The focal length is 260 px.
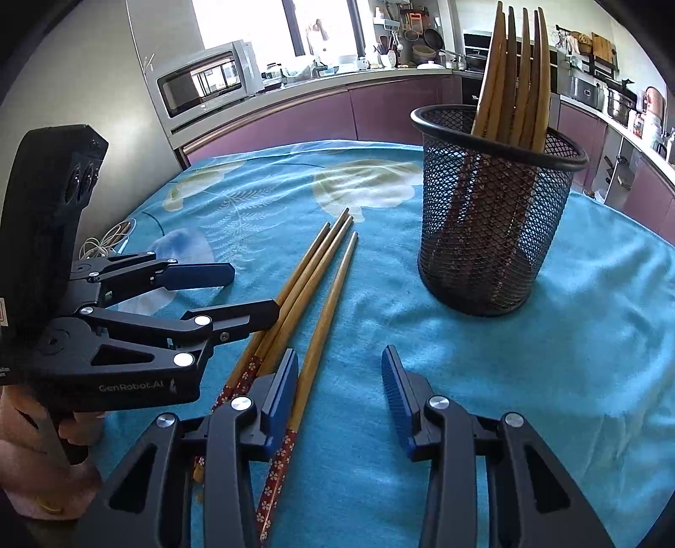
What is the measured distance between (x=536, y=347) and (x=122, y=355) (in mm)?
195

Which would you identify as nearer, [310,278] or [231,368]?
[231,368]

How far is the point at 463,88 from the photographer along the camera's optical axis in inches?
56.46

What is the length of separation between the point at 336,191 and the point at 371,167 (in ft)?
0.195

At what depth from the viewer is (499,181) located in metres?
0.079

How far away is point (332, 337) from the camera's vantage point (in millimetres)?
145

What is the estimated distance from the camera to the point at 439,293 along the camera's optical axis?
14.6 centimetres

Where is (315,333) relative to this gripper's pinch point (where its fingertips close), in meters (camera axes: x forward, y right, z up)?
(0.014, -0.014, 0.013)

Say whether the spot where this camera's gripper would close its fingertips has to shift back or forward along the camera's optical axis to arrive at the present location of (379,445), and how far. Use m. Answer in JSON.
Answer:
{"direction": "back", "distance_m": 0.027}

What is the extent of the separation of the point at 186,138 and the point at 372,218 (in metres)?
0.642

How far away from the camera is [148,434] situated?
0.055 m

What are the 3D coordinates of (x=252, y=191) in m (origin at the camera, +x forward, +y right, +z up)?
(0.284, -0.104, 0.122)

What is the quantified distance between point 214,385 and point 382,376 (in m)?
0.097

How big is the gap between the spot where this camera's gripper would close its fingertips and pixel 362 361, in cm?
1.1

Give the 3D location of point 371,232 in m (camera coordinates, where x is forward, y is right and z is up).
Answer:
(0.198, 0.025, 0.046)

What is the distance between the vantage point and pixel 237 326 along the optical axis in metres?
0.120

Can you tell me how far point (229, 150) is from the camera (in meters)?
0.635

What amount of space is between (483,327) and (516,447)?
0.086m

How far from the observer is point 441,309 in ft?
0.468

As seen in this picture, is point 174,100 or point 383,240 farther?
point 174,100

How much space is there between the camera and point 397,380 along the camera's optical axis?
9.4 cm

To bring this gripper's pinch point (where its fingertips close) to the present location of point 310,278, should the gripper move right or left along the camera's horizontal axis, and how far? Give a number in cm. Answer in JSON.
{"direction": "left", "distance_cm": 2.0}

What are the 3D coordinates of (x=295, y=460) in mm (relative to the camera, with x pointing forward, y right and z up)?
(102, -20, -79)

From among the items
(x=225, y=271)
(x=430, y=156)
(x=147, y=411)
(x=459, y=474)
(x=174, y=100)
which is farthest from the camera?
(x=174, y=100)

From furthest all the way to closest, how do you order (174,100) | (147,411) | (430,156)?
(174,100)
(147,411)
(430,156)

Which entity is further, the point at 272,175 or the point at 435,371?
the point at 272,175

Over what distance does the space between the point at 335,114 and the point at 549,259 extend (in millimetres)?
1018
